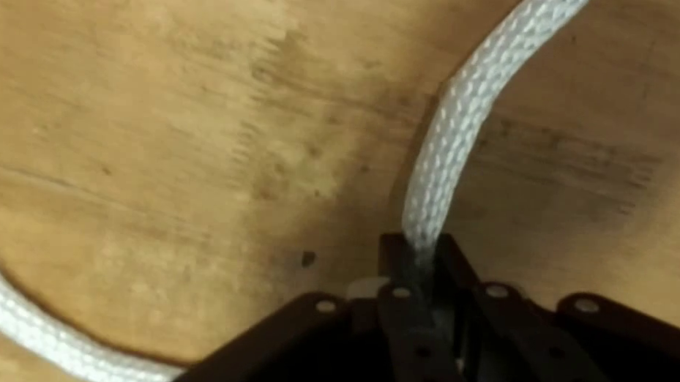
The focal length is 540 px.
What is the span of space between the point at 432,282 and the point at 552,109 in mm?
69

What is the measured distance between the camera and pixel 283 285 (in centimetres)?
19.7

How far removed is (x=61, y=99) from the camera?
0.578 ft

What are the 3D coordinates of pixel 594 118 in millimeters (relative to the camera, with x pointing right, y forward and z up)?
(83, 178, 23)

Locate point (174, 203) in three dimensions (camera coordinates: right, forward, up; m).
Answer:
(-0.058, 0.187, -0.004)

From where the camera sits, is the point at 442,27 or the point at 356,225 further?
the point at 356,225

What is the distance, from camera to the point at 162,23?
0.169m

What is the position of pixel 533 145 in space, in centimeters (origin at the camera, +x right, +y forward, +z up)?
(6.4, 18.1, 1.5)

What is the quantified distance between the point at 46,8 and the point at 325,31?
3.48 inches

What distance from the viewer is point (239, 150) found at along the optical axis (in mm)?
181

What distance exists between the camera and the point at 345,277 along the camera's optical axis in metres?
0.196

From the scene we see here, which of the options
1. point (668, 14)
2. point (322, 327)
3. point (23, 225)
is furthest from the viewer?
point (23, 225)

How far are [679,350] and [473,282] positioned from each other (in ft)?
0.146

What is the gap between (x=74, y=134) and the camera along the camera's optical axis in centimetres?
18.0

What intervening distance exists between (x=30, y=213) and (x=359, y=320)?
13.3cm

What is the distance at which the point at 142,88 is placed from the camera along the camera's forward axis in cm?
17.5

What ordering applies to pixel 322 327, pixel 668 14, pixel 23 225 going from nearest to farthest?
pixel 322 327 < pixel 668 14 < pixel 23 225

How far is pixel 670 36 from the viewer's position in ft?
0.558

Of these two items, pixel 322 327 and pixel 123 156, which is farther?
pixel 123 156

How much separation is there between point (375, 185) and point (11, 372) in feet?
0.537

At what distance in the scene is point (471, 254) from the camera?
19.3 centimetres
